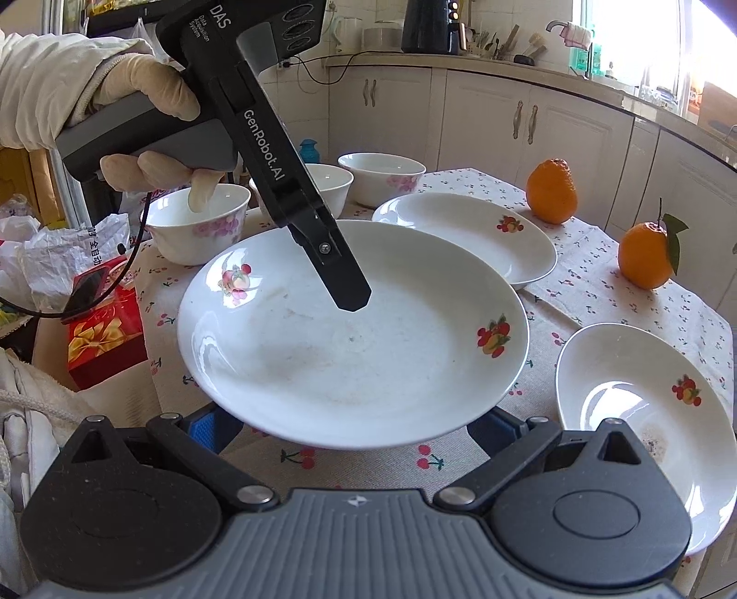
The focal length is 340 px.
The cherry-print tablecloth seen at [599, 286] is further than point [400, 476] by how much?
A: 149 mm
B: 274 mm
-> A
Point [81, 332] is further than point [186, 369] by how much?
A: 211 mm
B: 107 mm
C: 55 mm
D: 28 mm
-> A
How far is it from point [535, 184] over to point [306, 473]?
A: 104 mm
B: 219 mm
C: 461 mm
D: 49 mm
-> C
